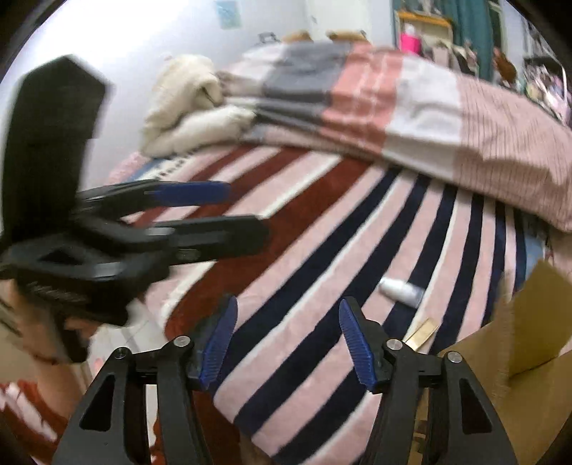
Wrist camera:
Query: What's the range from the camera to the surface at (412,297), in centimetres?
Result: 23.5 centimetres
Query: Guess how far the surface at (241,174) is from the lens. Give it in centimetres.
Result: 47.0 centimetres
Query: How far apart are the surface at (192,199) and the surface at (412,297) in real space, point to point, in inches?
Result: 10.4 inches
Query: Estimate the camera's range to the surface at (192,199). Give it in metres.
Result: 0.170 metres
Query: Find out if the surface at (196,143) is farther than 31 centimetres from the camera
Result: Yes
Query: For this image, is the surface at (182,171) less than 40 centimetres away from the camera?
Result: No
